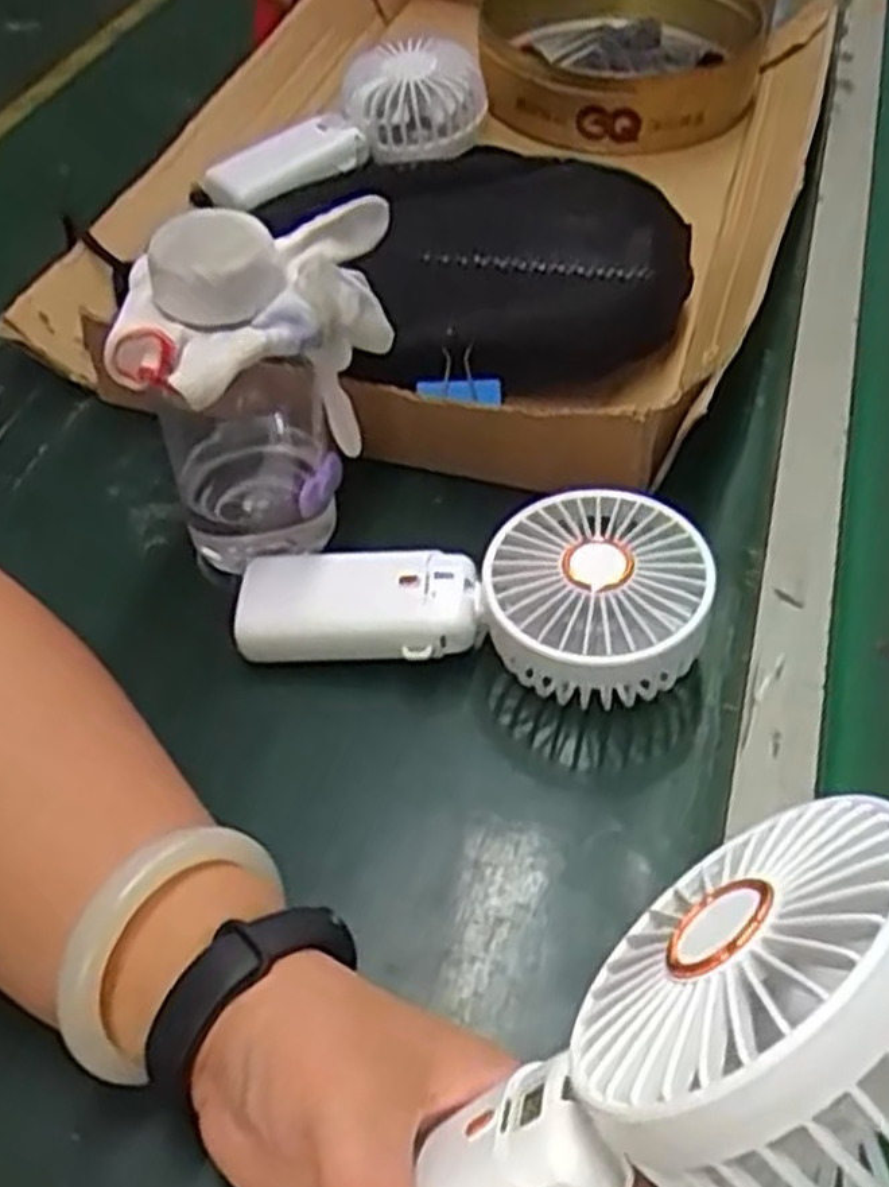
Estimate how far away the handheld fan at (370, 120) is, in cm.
64.8
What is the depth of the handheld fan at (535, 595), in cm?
43.5
